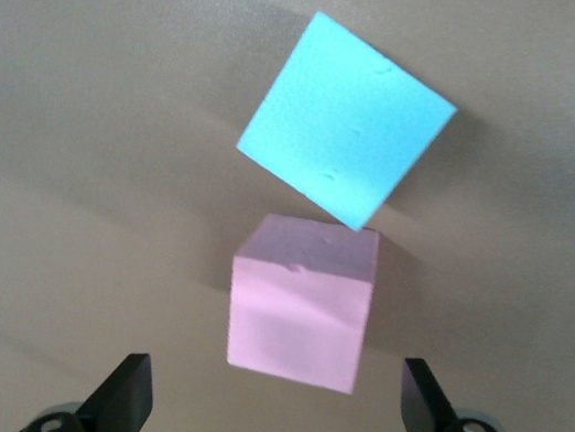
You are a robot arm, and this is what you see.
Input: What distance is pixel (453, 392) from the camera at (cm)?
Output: 25cm
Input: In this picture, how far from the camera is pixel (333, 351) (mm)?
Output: 193mm
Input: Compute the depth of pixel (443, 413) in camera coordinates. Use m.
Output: 0.11m
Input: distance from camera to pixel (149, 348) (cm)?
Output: 30cm
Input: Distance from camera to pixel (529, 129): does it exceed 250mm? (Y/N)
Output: N
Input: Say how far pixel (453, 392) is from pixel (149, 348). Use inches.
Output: 8in
